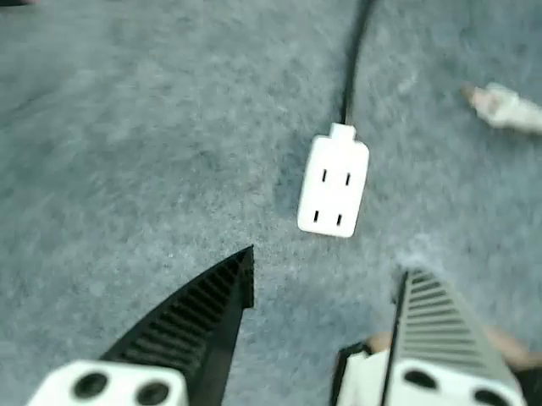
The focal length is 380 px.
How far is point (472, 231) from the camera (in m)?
0.209
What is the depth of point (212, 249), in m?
0.227
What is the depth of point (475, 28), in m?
0.182
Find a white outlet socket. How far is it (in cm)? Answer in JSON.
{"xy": [333, 187], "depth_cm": 19.1}
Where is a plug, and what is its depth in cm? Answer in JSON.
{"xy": [508, 110], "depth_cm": 18.0}
